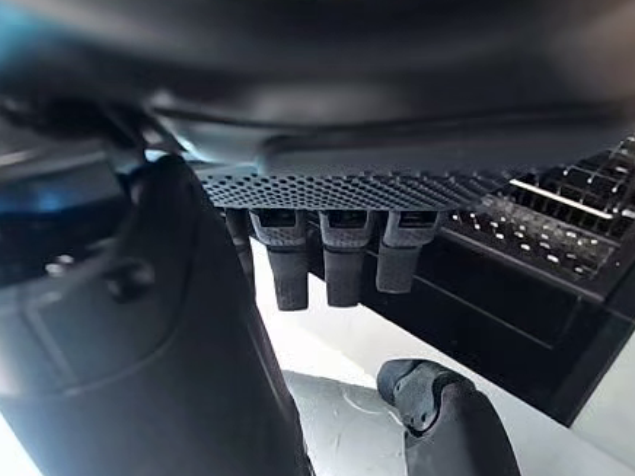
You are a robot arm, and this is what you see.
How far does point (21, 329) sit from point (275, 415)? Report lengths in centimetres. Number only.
3.3
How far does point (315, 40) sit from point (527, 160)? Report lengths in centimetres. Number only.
3.1
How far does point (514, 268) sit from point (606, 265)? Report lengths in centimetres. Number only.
6.5
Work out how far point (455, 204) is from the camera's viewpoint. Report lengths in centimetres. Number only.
9.0
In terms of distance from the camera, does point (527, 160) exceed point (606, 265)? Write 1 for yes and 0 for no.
0
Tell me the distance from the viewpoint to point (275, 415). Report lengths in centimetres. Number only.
6.0
